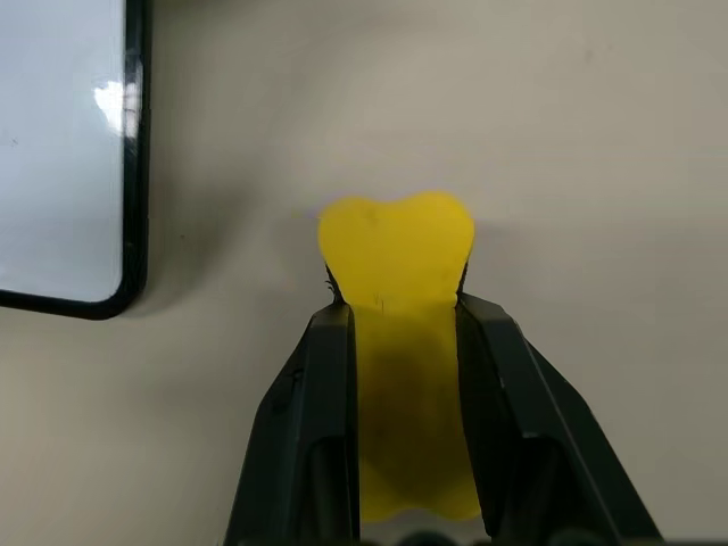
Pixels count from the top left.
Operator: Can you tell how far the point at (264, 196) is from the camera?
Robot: 108 millimeters
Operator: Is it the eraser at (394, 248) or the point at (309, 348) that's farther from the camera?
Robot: the eraser at (394, 248)
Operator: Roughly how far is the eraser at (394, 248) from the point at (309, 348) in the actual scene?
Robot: 32 millimeters
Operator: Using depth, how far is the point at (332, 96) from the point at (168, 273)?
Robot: 58 millimeters
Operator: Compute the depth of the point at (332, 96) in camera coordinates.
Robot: 109 millimeters
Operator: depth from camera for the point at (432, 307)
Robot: 93 millimeters
